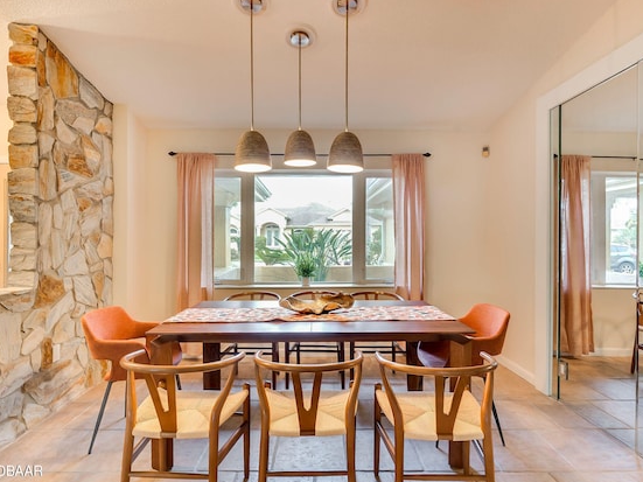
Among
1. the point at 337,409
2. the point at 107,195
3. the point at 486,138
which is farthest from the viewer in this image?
the point at 486,138

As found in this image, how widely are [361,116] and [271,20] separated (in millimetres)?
1394

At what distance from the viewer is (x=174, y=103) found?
10.8 ft

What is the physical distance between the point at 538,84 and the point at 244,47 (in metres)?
2.45

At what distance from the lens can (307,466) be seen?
1922 mm

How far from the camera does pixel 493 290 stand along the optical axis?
3.69 metres

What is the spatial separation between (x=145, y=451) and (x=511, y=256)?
10.9 ft

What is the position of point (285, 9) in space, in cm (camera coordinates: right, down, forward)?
(-24, -150, 227)

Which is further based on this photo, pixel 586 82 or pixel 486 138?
pixel 486 138

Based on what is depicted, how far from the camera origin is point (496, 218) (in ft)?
11.8

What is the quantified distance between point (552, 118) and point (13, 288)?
4.07 meters

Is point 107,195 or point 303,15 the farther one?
point 107,195

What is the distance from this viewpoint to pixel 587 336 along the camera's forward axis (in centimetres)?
262

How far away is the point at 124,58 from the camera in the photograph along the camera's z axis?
2.67 meters

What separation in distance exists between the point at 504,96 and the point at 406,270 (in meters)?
1.88

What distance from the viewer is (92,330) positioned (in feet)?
7.15

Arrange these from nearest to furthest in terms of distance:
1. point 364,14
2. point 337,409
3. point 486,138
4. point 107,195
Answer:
point 337,409
point 364,14
point 107,195
point 486,138

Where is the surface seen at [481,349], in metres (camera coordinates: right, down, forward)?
(1.01, 0.69, 2.19)

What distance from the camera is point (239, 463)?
1952mm

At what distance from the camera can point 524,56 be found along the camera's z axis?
2.71 metres

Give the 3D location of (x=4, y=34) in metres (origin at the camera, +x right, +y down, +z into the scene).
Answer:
(-2.16, -1.41, 2.38)

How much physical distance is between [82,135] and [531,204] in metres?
3.83

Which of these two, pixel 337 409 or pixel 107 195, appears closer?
pixel 337 409
